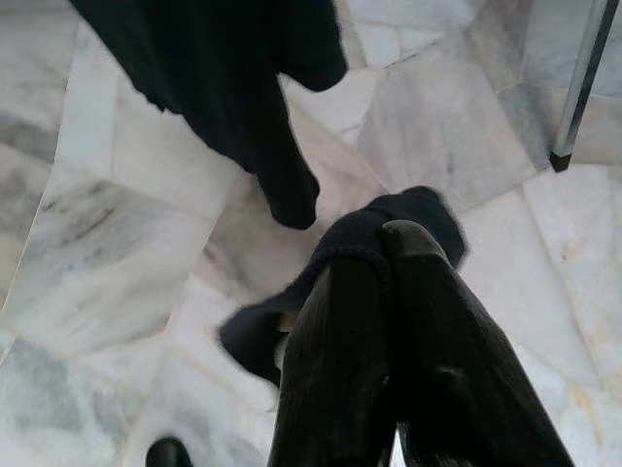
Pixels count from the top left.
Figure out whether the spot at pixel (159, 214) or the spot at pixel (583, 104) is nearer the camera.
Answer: The spot at pixel (583, 104)
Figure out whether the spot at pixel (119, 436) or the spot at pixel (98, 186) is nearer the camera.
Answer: The spot at pixel (119, 436)
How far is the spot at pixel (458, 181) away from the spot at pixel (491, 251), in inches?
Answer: Approx. 5.3 inches
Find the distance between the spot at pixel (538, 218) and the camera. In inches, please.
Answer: Approx. 26.9 inches
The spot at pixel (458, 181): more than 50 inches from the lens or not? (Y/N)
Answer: N
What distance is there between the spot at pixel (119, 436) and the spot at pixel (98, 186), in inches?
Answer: Approx. 17.7 inches
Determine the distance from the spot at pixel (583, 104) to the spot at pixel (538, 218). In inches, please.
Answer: Approx. 7.6 inches
